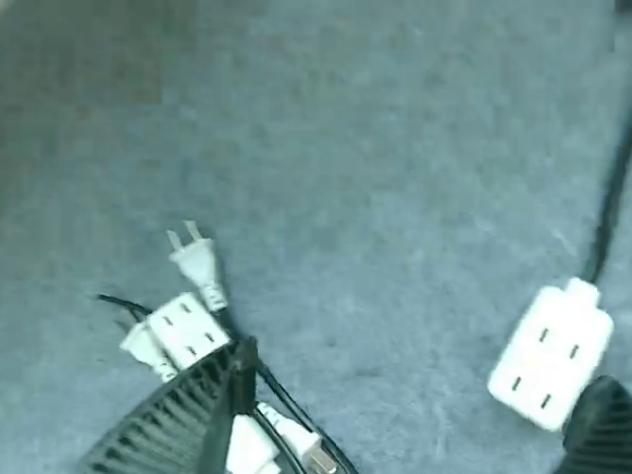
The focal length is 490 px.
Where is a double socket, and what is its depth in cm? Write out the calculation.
Position in the image: (552, 354)
Endpoints: (518, 412), (593, 285)
Span in the image = √((593 − 518)² + (412 − 285)²) = 147 px
Real span ≈ 6.5 cm
Depth = focal length × real span / span in the image = 490 × 6.5 / 147 = 21.7 cm
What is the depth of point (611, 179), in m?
0.207
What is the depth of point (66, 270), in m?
0.358
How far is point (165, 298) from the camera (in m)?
0.319
